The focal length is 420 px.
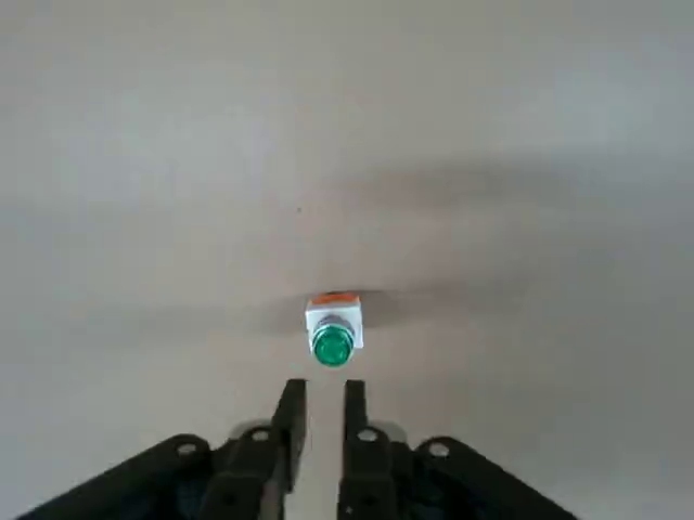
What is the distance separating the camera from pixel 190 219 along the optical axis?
307mm

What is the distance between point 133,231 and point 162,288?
0.047m

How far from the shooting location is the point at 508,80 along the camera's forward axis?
11.22 inches

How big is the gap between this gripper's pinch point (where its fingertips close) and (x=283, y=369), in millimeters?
186

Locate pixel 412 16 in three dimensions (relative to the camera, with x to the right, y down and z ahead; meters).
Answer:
(0.042, -0.165, 0.276)

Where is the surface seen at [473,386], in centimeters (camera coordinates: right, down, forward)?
(10.0, 9.7, 33.7)

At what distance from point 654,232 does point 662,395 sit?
13.7 centimetres

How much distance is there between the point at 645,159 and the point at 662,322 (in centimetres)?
12.7

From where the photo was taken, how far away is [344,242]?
0.311 metres

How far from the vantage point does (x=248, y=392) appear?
33.9 cm

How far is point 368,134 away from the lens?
0.962 feet

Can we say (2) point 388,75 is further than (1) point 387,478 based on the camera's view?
Yes

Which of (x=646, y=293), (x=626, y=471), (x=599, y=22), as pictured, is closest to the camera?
(x=599, y=22)

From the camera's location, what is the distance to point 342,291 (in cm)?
31.9

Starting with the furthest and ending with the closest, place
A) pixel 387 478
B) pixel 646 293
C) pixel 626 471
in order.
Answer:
pixel 626 471
pixel 646 293
pixel 387 478

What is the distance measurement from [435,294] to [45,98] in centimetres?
31.0

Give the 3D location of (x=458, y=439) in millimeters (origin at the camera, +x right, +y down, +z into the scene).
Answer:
(91, 144, 348)

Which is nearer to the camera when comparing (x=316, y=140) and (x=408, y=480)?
(x=408, y=480)

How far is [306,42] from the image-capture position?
280 millimetres

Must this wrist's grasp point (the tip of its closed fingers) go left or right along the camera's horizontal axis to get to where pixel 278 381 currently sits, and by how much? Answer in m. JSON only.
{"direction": "left", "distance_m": 0.048}

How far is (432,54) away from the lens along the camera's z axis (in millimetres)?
281

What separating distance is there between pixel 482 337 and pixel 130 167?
290 mm

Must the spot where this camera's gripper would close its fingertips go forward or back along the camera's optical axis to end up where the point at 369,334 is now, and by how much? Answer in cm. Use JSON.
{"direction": "forward", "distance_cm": 17.1}

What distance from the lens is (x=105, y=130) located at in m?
0.293

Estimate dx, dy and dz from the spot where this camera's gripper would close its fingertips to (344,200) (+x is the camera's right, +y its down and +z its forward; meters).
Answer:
(0.005, -0.098, 0.148)

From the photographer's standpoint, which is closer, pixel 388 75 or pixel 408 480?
pixel 408 480

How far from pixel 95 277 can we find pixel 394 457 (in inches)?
11.70
